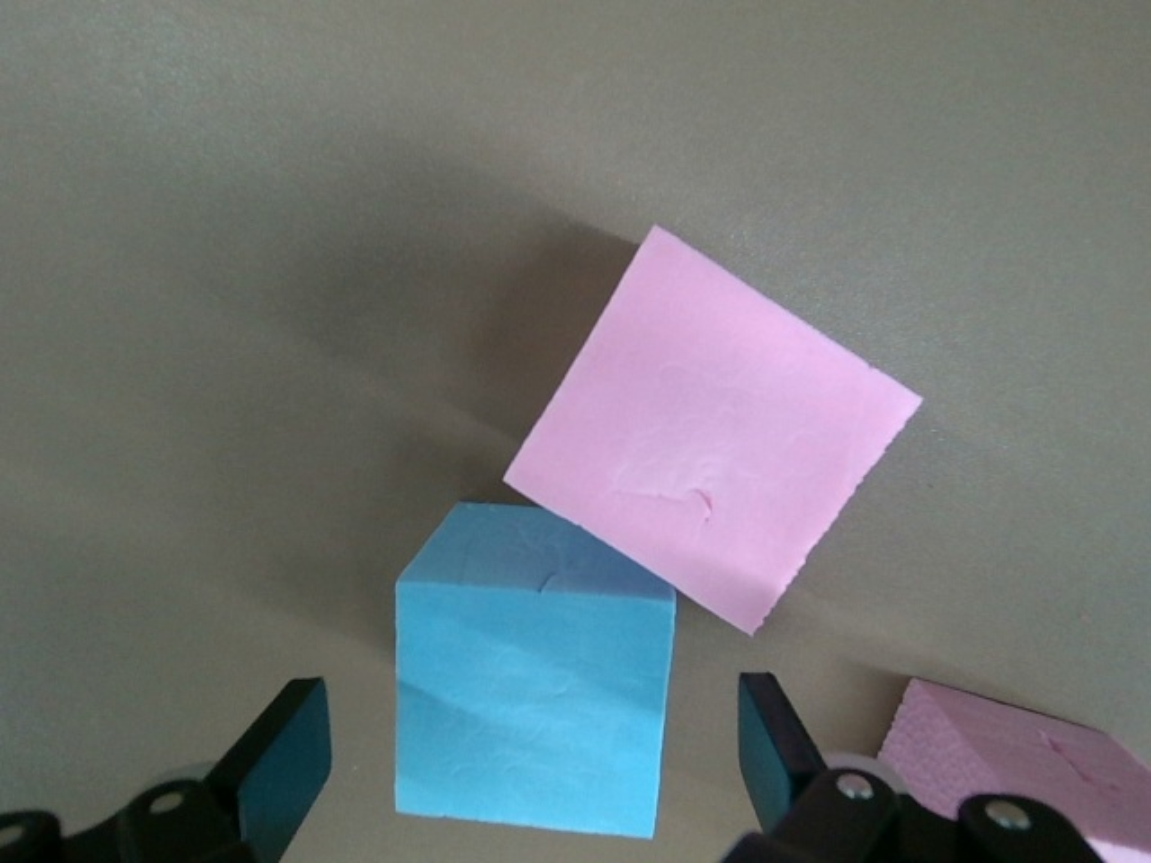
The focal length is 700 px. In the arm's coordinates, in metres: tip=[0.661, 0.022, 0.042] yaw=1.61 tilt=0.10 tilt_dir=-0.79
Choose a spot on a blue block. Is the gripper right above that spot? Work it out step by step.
Blue block: pixel (533, 633)
Spot straight below the gripper: (534, 687)
Error right in the image ≈ 0.001 m
Error up in the image ≈ 0.018 m
Image right, in the arm's axes = (cos(yaw), sin(yaw)) = (cos(1.61), sin(1.61)) = (-0.039, 0.999)
Image up, in the arm's axes = (-sin(yaw), cos(yaw)) = (-0.999, -0.039)
Move = error right · image right + error up · image up = 0.001 · (-0.039, 0.999) + 0.018 · (-0.999, -0.039) = (-0.018, 0.000) m
Goal = tip + move = (0.661, 0.022) + (-0.018, 0.000) = (0.643, 0.022) m
Length of the move = √((-0.018)² + 0.000²) = 0.018 m
Lined up (within 0.02 m)? 0.018 < 0.02, so yes
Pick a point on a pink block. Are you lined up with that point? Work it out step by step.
Pink block: pixel (709, 432)
Spot straight below the gripper: (534, 687)
Error right in the image ≈ 0.037 m
Error up in the image ≈ 0.063 m
Image right, in the arm's axes = (cos(yaw), sin(yaw)) = (cos(1.61), sin(1.61)) = (-0.039, 0.999)
Image up, in the arm's axes = (-sin(yaw), cos(yaw)) = (-0.999, -0.039)
Move = error right · image right + error up · image up = 0.037 · (-0.039, 0.999) + 0.063 · (-0.999, -0.039) = (-0.064, 0.035) m
Goal = tip + move = (0.661, 0.022) + (-0.064, 0.035) = (0.597, 0.057) m
Length of the move = √((-0.064)² + 0.035²) = 0.073 m
Lined up (within 0.02 m)? 0.073 ≥ 0.02, so no
